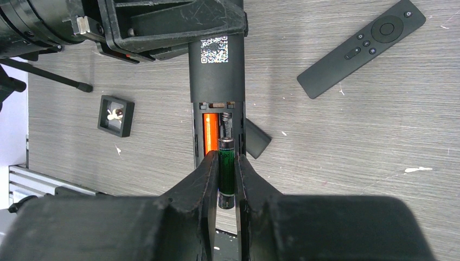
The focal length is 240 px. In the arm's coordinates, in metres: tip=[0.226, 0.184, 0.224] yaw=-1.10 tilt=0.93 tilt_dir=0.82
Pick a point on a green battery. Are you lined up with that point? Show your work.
Green battery: pixel (225, 197)
Going straight down, the gripper lands at: (289, 139)
Offset right in the picture: about 0.005 m, after correcting for the viewing angle (in raw pixels, the point is left of the landing spot)
Offset up in the picture: about -0.022 m
Picture right, in the arm's axes = (cos(yaw), sin(yaw)) = (cos(-1.10), sin(-1.10)) = (0.454, -0.891)
Picture up, in the arm's axes = (-sin(yaw), cos(yaw)) = (0.891, 0.454)
Move = offset right * picture right + offset up * picture up = 0.005 * (0.454, -0.891) + (-0.022) * (0.891, 0.454) = (-0.017, -0.014) m
Goal = tip + move = (0.226, 0.184) + (-0.017, -0.014) = (0.209, 0.170) m
Length of the move = sqrt((-0.017)^2 + (-0.014)^2) = 0.022 m
Lined up (within 0.02 m)? 0.022 >= 0.02, so no
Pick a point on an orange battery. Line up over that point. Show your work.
Orange battery: pixel (210, 117)
Going straight down, the gripper lands at: (289, 139)
Offset right in the picture: about -0.019 m
Offset up in the picture: about 0.025 m
Picture right, in the arm's axes = (cos(yaw), sin(yaw)) = (cos(-1.10), sin(-1.10)) = (0.454, -0.891)
Picture up, in the arm's axes = (-sin(yaw), cos(yaw)) = (0.891, 0.454)
Move = offset right * picture right + offset up * picture up = -0.019 * (0.454, -0.891) + 0.025 * (0.891, 0.454) = (0.014, 0.028) m
Goal = tip + move = (0.226, 0.184) + (0.014, 0.028) = (0.240, 0.212) m
Length of the move = sqrt(0.014^2 + 0.028^2) = 0.031 m
Lined up already (within 0.02 m)? 0.031 >= 0.02, so no
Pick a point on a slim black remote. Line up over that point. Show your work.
Slim black remote: pixel (403, 19)
Going straight down, the gripper lands at: (289, 139)
Offset right in the picture: about 0.132 m
Offset up in the picture: about 0.144 m
Picture right, in the arm's axes = (cos(yaw), sin(yaw)) = (cos(-1.10), sin(-1.10)) = (0.454, -0.891)
Picture up, in the arm's axes = (-sin(yaw), cos(yaw)) = (0.891, 0.454)
Move = offset right * picture right + offset up * picture up = 0.132 * (0.454, -0.891) + 0.144 * (0.891, 0.454) = (0.188, -0.052) m
Goal = tip + move = (0.226, 0.184) + (0.188, -0.052) = (0.414, 0.132) m
Length of the move = sqrt(0.188^2 + (-0.052)^2) = 0.195 m
Lined up already (within 0.02 m)? 0.195 >= 0.02, so no
